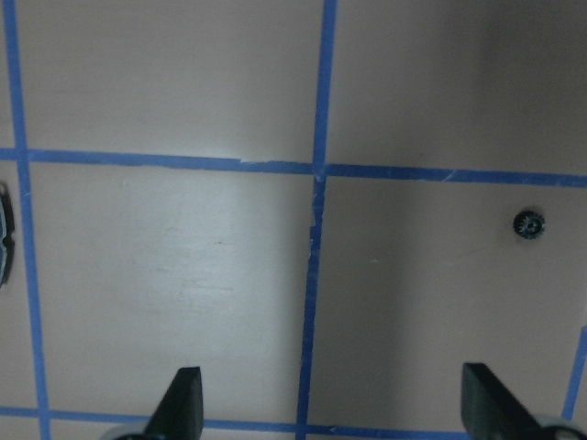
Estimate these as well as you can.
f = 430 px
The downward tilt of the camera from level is 77°.
